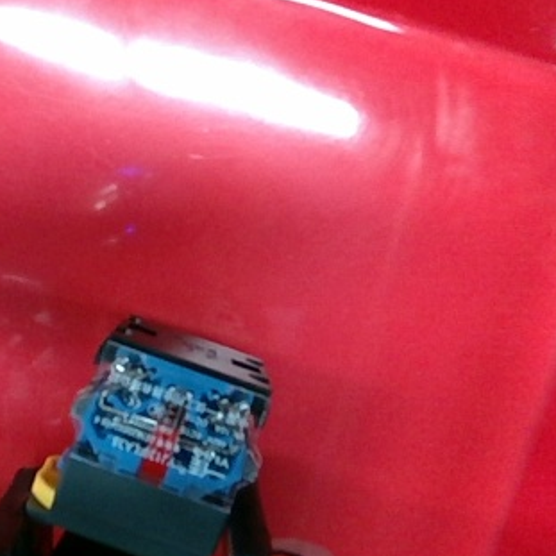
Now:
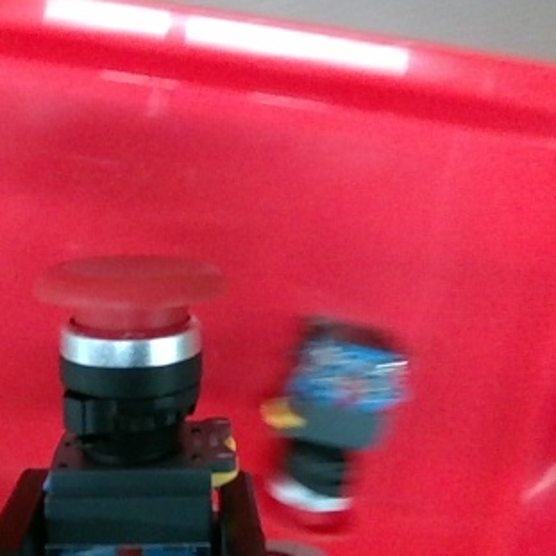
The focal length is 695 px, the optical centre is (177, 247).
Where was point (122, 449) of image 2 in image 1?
moved
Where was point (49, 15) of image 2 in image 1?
out of view
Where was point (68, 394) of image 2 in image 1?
moved
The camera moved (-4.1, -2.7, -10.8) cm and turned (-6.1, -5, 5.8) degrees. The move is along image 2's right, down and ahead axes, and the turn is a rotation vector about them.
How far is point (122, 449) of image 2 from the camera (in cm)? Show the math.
In image 1: it moved, so can't triangulate
Depth ≈ 13.6 cm
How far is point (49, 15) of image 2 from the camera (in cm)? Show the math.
In image 1: out of view, so can't triangulate
Depth ≈ 21.4 cm
